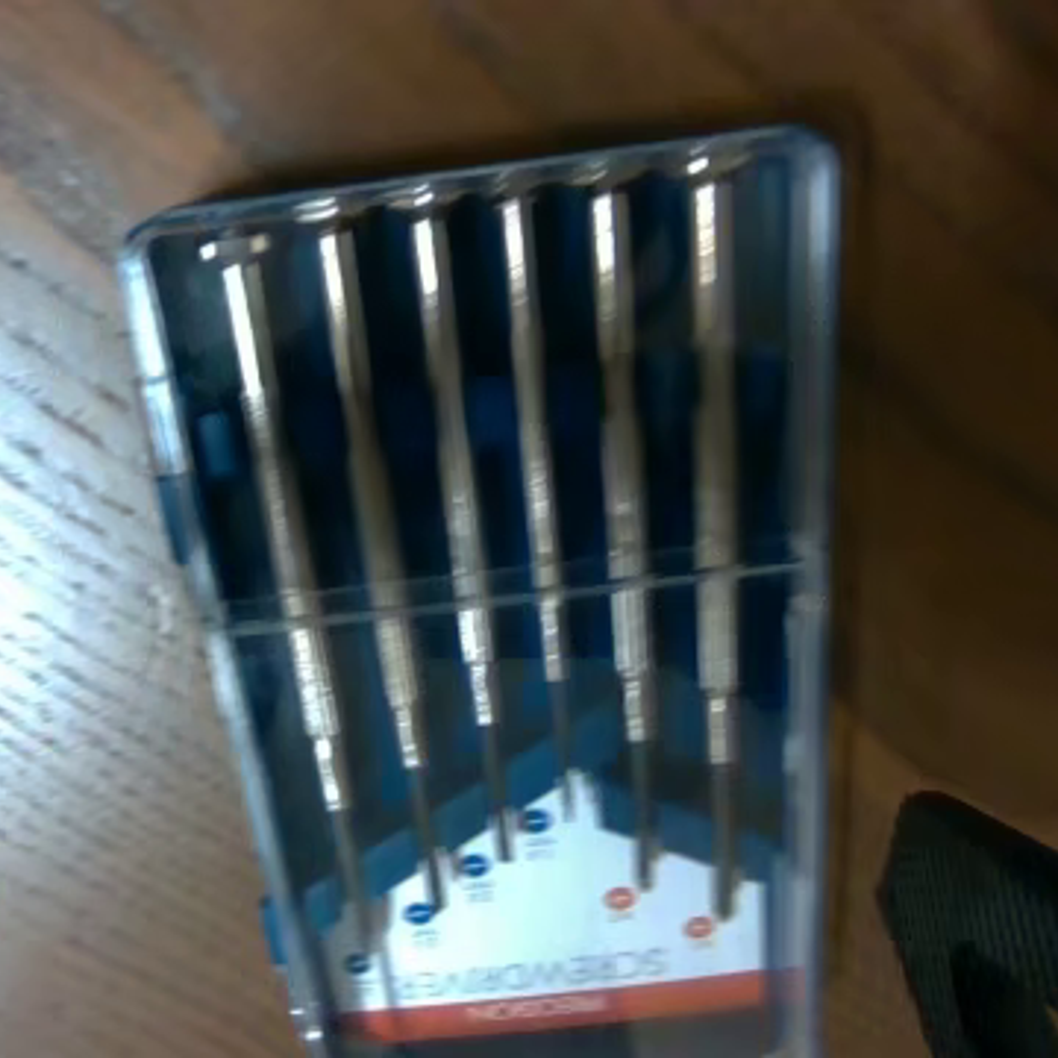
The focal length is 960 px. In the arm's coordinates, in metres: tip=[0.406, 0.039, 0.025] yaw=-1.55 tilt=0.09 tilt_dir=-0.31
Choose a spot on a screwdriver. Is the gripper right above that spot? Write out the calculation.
Screwdriver: at (333, 239)
Where the gripper would land: (413, 704)
Gap right in the picture ≈ -0.009 m
Gap up in the picture ≈ 0.058 m
Picture right, in the arm's axes = (cos(yaw), sin(yaw)) = (cos(-1.55), sin(-1.55)) = (0.021, -1.000)
Picture up, in the arm's axes = (-sin(yaw), cos(yaw)) = (1.000, 0.021)
Move = gap right × picture right + gap up × picture up = -0.009 × (0.021, -1.000) + 0.058 × (1.000, 0.021) = (0.058, 0.010) m
Goal = tip + move = (0.406, 0.039) + (0.058, 0.010) = (0.464, 0.049) m
Length of the move = √(0.058² + 0.010²) = 0.059 m
Lined up (within 0.02 m)? 0.059 ≥ 0.02, so no
